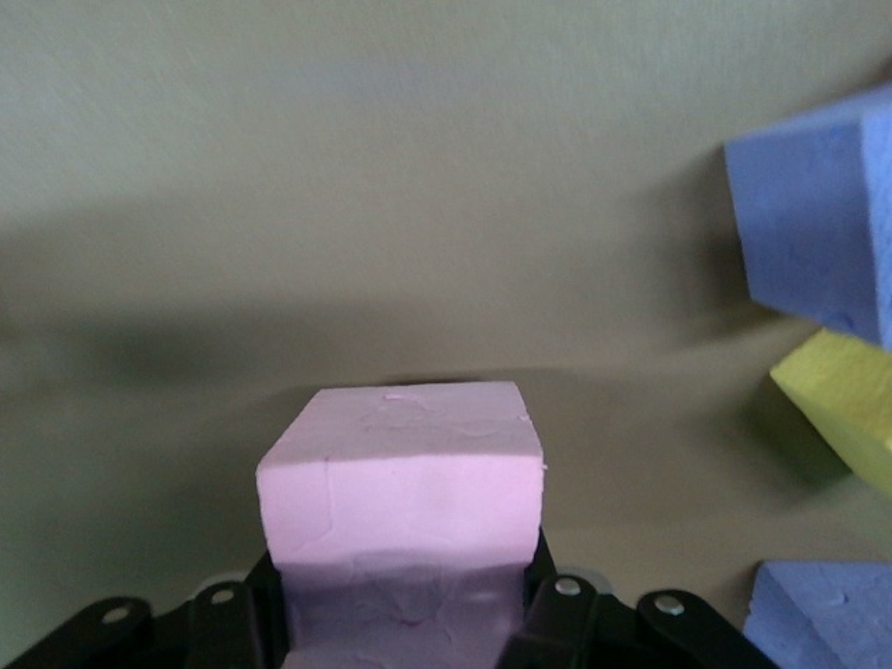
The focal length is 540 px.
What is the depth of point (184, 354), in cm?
20.1
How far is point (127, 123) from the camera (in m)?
0.179
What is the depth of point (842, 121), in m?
0.130
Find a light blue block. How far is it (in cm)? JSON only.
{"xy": [810, 177], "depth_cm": 14.5}
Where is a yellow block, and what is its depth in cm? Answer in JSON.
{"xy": [838, 377], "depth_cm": 17.9}
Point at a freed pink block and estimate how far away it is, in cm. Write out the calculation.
Pixel: (400, 494)
Edge pixels: (264, 525), (538, 525)
Apparent size = 538 - 264 = 274 px
True size ≈ 6.3 cm
Depth = focal length × true size / apparent size = 540 × 6.3 / 274 = 12.4 cm
